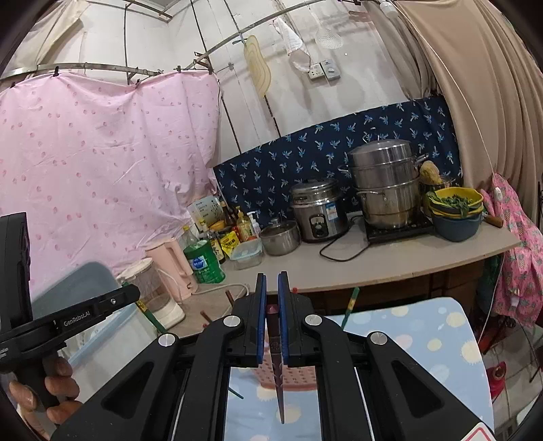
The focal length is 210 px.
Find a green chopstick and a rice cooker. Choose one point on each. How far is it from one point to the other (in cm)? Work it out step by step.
Green chopstick: at (357, 290), depth ≈ 31.6 cm
Rice cooker: at (317, 201), depth ≈ 86.1 cm
Gap in the image plane ≈ 21.9 cm
Depth gap = 86.1 − 31.6 = 54.5 cm
Distance = √(gap in the image plane² + depth gap²) = √(21.9² + 54.5²) = 58.7 cm
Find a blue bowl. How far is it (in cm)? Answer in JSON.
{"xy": [453, 234], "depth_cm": 52.6}
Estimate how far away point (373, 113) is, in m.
0.85
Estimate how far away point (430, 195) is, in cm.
61.7
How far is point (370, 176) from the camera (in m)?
0.68
